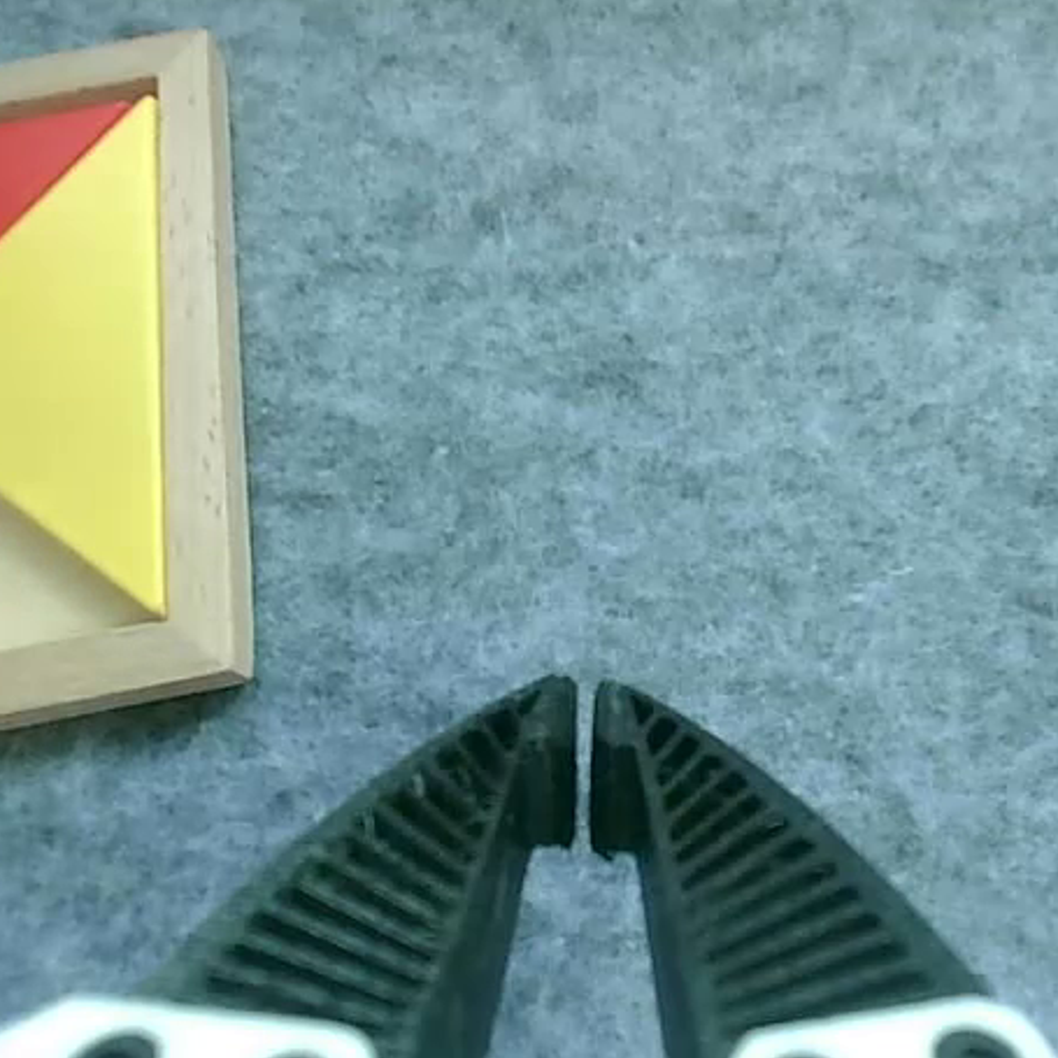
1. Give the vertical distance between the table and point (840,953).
62 mm
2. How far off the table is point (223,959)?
68 mm
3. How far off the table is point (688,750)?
39 mm
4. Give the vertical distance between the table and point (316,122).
0 mm
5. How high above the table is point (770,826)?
50 mm
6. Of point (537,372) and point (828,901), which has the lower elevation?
point (537,372)
